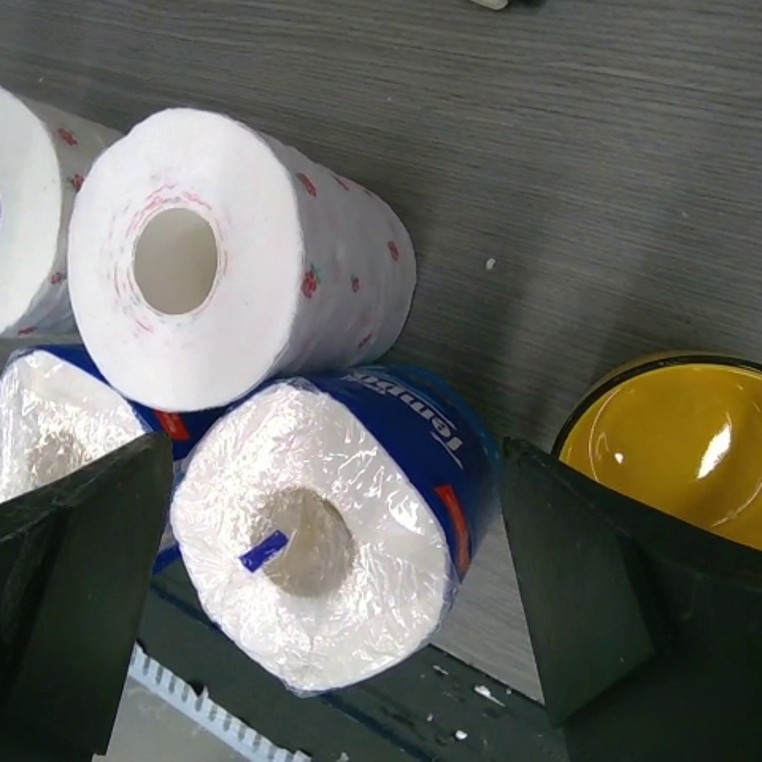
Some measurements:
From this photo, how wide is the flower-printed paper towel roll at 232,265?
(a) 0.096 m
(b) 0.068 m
a
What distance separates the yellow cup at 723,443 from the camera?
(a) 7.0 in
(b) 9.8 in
b
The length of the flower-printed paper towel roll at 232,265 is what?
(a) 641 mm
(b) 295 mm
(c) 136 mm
c
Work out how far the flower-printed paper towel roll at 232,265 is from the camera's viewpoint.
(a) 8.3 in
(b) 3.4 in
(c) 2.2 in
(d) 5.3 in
a
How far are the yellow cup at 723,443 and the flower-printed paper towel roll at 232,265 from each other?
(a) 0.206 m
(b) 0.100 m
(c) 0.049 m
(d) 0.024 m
a
